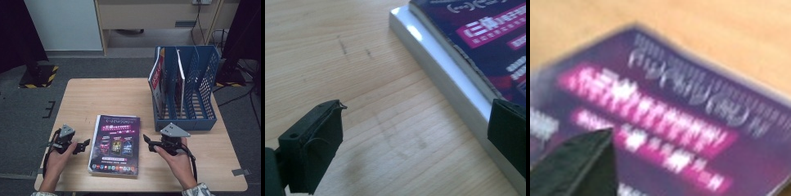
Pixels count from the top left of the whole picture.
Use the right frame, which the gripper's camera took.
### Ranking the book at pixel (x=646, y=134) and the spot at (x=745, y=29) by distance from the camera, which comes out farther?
the spot at (x=745, y=29)

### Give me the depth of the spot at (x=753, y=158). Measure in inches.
8.8 in

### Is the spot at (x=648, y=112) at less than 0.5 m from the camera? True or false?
true

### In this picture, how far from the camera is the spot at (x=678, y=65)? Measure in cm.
30.3 cm

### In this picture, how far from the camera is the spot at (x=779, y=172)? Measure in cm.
21.2 cm

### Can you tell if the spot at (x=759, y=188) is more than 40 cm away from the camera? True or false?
false

